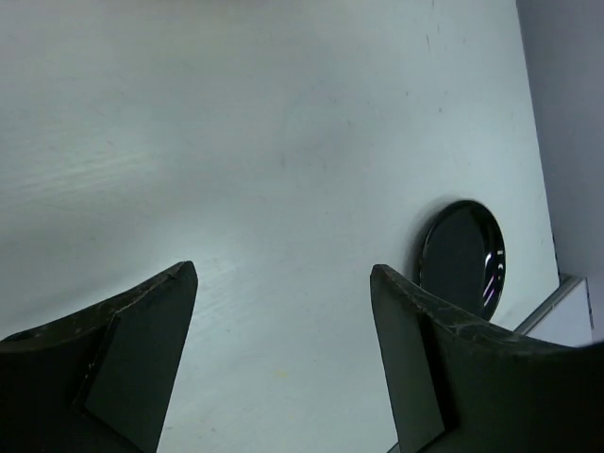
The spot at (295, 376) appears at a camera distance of 29.9 cm.
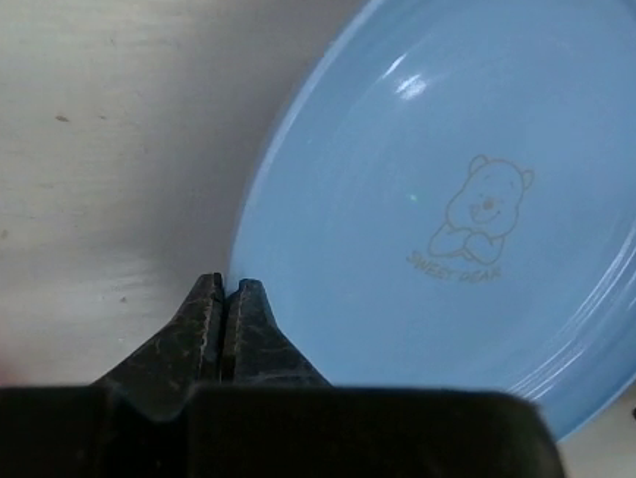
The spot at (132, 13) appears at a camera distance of 17.8 cm.
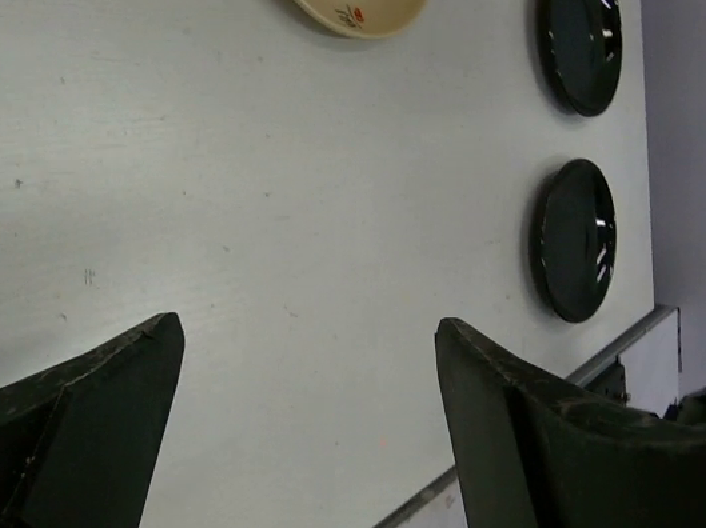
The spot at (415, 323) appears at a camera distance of 35.7 cm.
